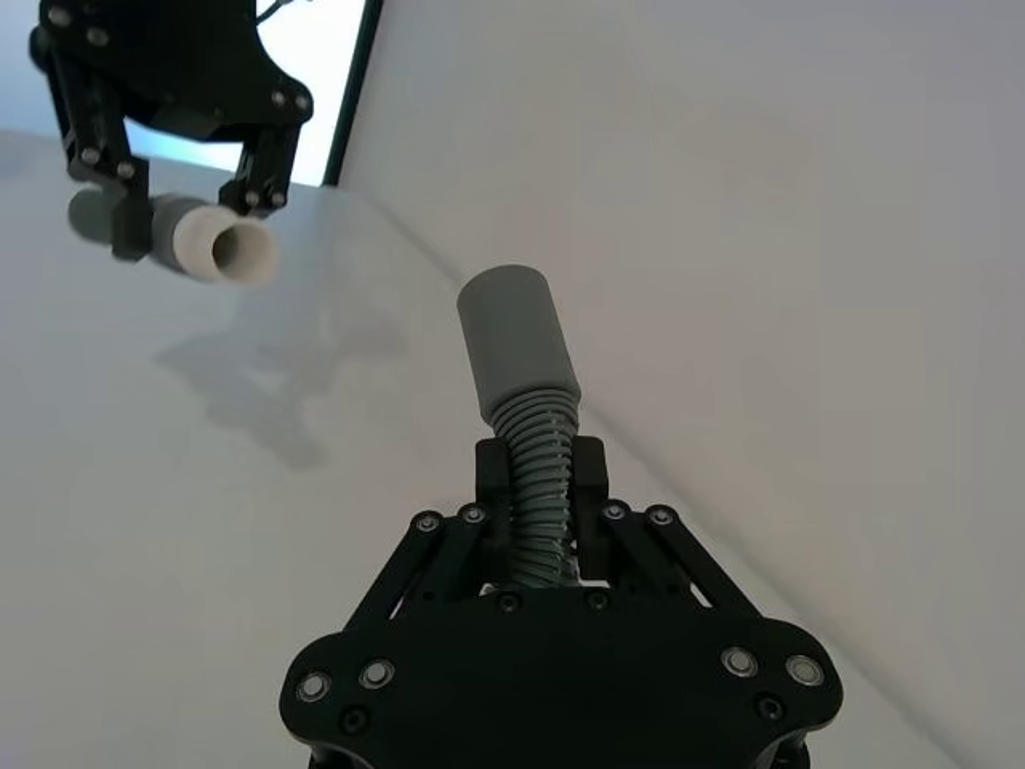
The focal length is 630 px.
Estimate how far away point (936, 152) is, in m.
0.40
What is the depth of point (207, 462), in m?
0.36
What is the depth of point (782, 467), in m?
0.46
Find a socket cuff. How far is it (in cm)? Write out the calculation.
Pixel: (516, 338)
Edge pixels: (468, 351), (559, 325)
Apparent size = sqrt((559 - 468)**2 + (351 - 325)**2) = 95 px
True size ~ 2.8 cm
Depth = focal length * true size / apparent size = 630 * 2.8 / 95 = 18.6 cm
